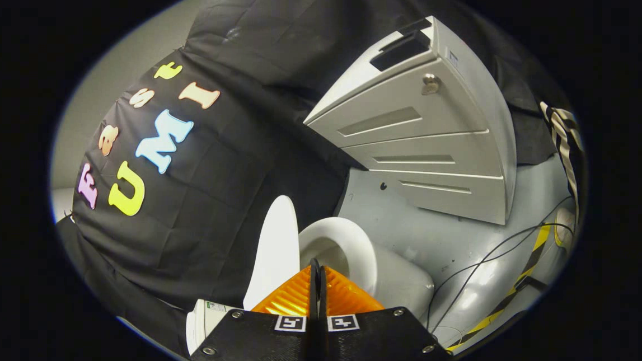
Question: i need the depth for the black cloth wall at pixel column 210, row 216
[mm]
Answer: 854 millimetres.

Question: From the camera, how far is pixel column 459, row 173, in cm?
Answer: 28 centimetres.

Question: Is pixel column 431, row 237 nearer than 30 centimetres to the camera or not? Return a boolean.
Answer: False

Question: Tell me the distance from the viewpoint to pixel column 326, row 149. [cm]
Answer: 125 centimetres.

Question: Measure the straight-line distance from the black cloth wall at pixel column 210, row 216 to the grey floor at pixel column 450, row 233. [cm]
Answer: 112 centimetres.

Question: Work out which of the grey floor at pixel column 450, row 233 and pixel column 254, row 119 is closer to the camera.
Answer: The grey floor at pixel column 450, row 233.

